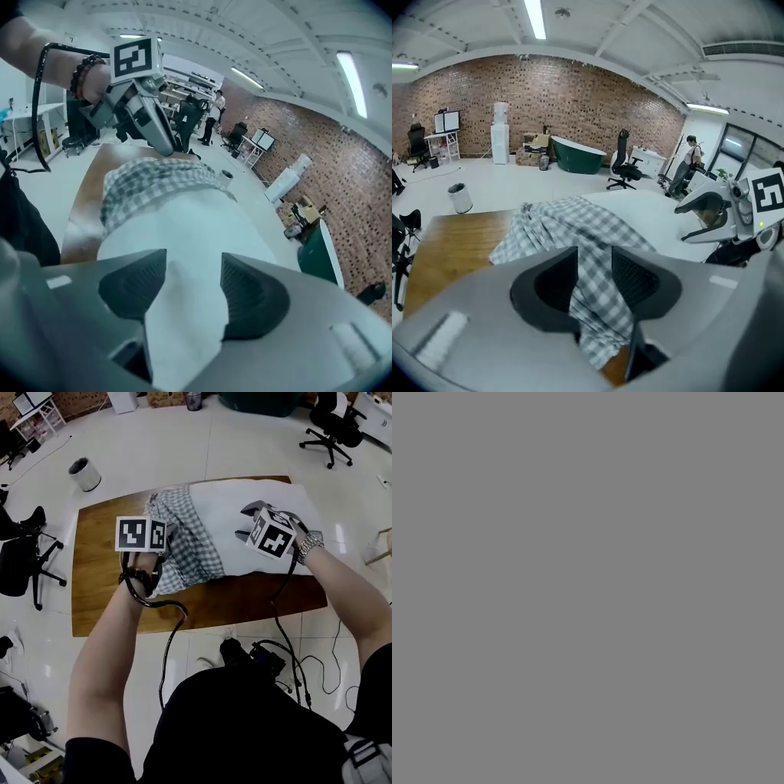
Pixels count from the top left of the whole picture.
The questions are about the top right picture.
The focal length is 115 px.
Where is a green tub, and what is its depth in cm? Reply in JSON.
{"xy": [575, 152], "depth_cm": 231.0}
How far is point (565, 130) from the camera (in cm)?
259.6
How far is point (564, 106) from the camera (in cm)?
229.2
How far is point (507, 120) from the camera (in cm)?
194.5
